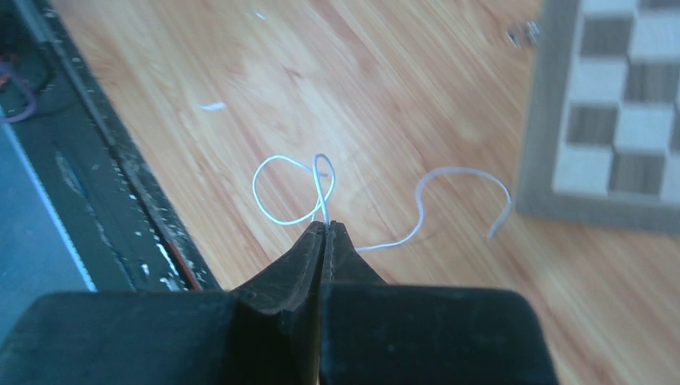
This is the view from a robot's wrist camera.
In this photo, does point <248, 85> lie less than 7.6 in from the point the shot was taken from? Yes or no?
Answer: no
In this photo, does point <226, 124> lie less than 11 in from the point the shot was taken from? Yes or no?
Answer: no
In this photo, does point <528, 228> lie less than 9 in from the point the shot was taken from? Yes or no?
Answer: no
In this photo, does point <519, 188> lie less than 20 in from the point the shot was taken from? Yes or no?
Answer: yes
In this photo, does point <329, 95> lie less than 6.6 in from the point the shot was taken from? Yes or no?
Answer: no
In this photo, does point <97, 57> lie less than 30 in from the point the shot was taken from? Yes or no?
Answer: yes
